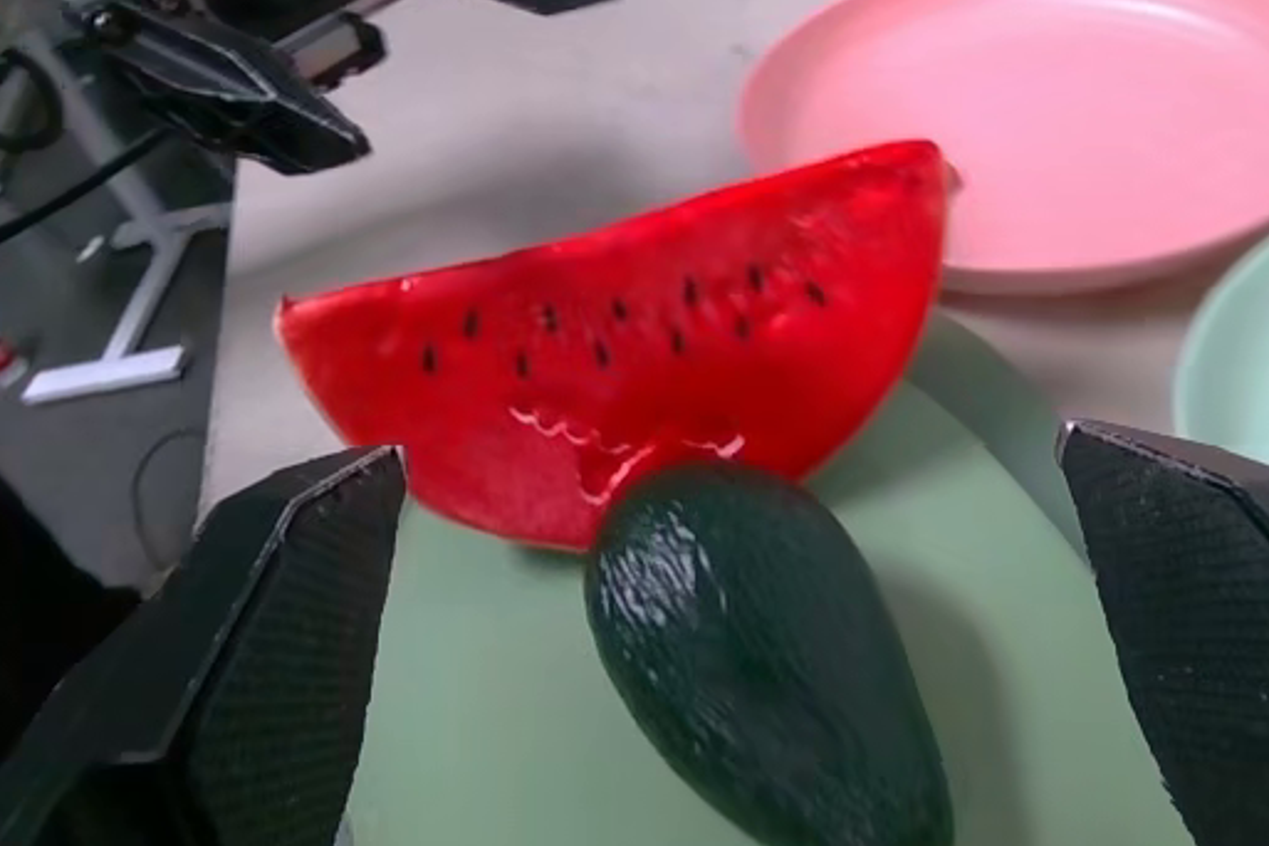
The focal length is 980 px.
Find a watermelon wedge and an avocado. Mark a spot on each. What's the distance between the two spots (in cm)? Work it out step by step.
Watermelon wedge: pixel (740, 320), depth ~ 22.9 cm
Avocado: pixel (745, 634), depth ~ 17.9 cm
Gap across the image ~ 6.2 cm
Depth gap = 22.9 - 17.9 = 5.0 cm
Distance = sqrt(gap across the image**2 + depth gap**2) = sqrt(6.2**2 + 5.0**2) = 8.0 cm
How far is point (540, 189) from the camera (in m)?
0.383
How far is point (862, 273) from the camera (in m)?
0.227
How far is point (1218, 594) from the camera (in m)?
0.074
